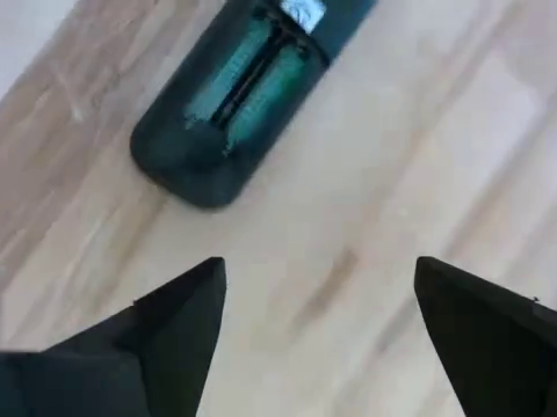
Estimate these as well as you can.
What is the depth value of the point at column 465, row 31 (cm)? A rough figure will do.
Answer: 20
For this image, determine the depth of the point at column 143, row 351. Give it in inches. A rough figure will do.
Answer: 2
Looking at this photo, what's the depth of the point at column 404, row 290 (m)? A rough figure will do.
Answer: 0.22
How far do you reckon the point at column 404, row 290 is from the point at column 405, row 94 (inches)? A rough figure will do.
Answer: 4
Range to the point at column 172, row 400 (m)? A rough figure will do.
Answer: 0.07
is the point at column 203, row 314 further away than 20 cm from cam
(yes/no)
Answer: no
